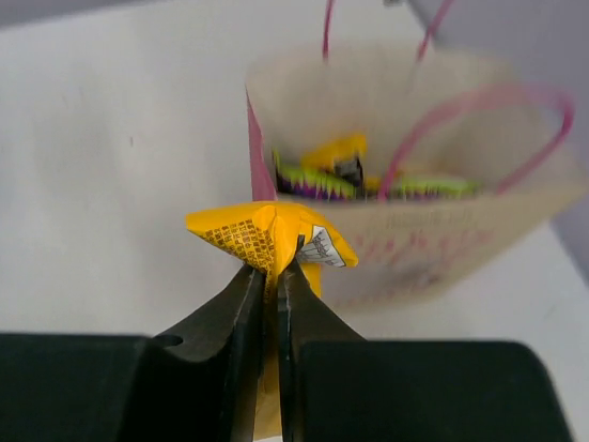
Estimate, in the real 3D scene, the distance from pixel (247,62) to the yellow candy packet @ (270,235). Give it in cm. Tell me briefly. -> Straight line: 53.6 centimetres.
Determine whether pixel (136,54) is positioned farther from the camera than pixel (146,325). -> yes
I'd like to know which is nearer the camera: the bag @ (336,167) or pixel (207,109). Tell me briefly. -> I'd say the bag @ (336,167).
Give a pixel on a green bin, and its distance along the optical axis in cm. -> I'd need a view that shows the green bin, and this one doesn't.
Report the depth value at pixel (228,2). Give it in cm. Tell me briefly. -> That's 64.3 centimetres.
